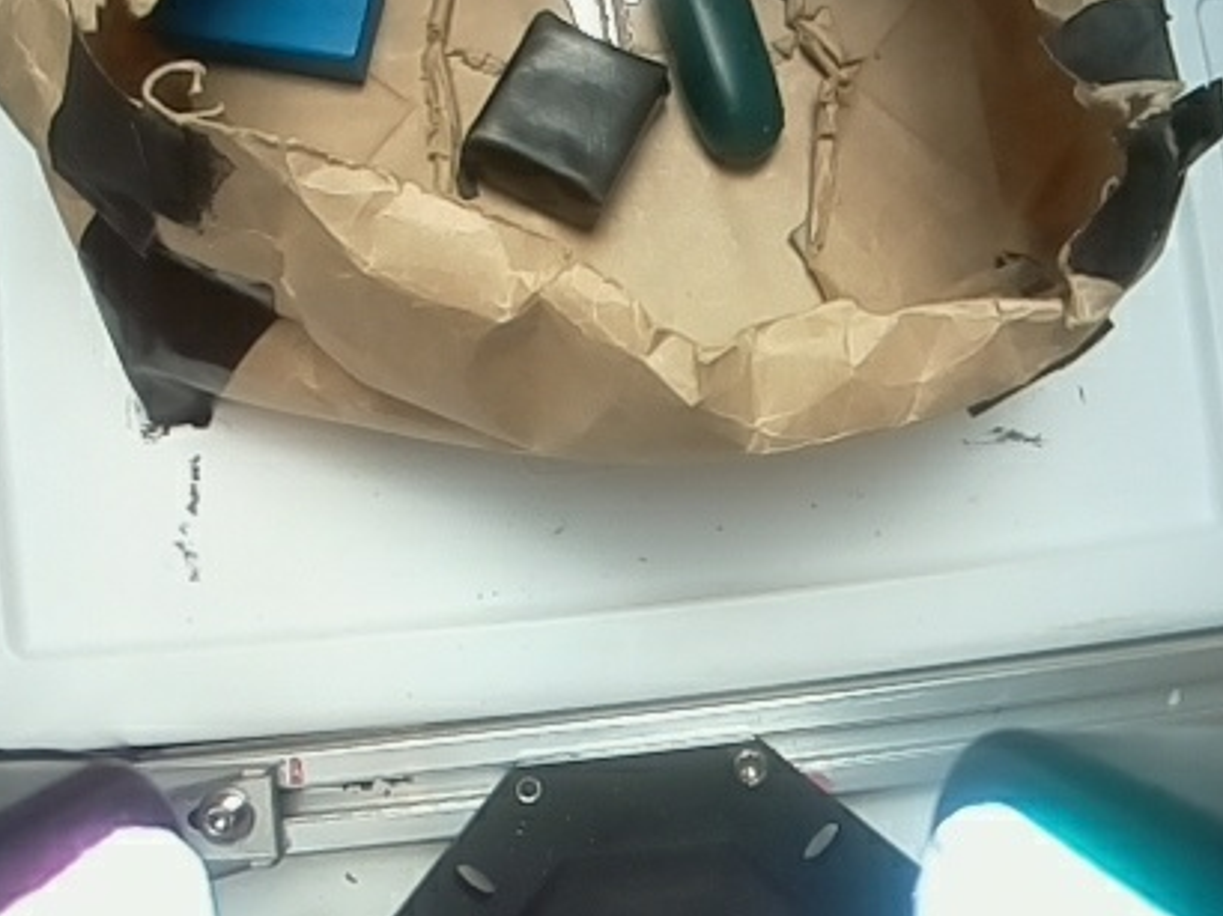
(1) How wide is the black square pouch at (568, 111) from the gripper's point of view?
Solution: I'd estimate 41 mm.
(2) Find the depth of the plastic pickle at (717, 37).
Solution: It's roughly 271 mm from the lens.
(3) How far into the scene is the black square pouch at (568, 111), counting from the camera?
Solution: Looks like 272 mm.
